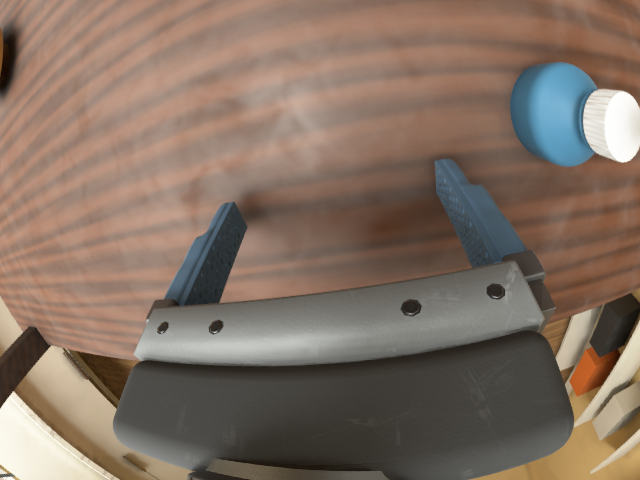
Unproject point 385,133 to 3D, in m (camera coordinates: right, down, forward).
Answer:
(0.035, -0.058, 0.145)

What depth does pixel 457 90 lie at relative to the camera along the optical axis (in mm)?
128

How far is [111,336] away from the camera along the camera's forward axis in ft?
0.891

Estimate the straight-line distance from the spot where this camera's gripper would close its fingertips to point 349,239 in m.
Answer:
0.036

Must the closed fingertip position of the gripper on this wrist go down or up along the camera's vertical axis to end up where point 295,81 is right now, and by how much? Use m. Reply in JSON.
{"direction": "up", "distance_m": 0.061}

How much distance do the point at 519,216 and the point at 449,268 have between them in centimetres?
6.0

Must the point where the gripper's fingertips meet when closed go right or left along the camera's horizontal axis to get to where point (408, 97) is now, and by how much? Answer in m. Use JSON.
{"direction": "right", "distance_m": 0.040}

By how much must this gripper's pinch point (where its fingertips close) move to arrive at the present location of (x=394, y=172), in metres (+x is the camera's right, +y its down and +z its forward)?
(0.034, -0.014, 0.002)

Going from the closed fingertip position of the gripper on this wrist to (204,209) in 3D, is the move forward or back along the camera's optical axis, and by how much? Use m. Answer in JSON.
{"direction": "forward", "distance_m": 0.026}

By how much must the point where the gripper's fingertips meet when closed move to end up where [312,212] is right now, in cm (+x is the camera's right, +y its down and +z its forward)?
(-1.2, 0.8, 1.9)

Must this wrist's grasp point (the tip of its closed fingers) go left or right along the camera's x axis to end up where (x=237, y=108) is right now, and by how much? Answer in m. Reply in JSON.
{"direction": "left", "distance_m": 0.054}

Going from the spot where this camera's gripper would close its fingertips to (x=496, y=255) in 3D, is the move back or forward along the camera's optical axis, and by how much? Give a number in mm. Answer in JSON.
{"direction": "back", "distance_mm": 73}

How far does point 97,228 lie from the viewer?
199 mm

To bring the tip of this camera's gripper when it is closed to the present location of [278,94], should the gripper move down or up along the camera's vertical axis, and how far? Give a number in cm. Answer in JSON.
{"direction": "up", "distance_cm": 5.5}

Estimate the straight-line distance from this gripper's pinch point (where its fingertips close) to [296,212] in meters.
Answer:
0.030

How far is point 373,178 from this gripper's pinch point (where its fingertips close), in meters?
0.026

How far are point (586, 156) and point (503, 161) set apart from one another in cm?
5.3

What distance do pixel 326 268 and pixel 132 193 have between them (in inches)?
6.03

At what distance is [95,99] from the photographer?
147 mm

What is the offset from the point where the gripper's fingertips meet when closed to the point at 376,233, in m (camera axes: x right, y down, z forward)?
(0.027, 0.020, 0.020)
